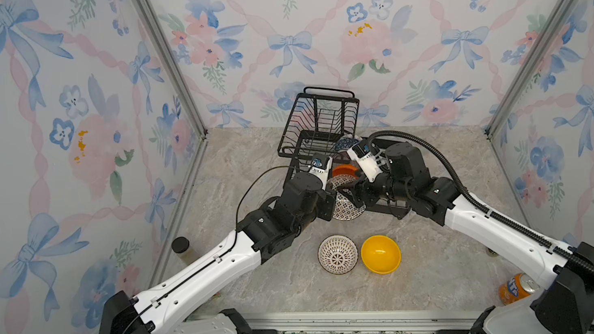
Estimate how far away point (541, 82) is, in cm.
99.5
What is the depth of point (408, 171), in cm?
58.9
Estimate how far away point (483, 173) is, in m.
1.100
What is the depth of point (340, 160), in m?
0.818
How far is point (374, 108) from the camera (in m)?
1.198
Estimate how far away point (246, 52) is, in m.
1.011
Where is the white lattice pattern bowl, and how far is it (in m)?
(338, 252), 0.897 m
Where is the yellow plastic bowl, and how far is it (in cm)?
(380, 254), 86.7 cm
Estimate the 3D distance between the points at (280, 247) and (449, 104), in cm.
92.7
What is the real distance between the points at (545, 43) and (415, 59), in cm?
38.8
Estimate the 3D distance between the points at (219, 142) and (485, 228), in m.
0.999
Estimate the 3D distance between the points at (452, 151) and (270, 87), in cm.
72.9
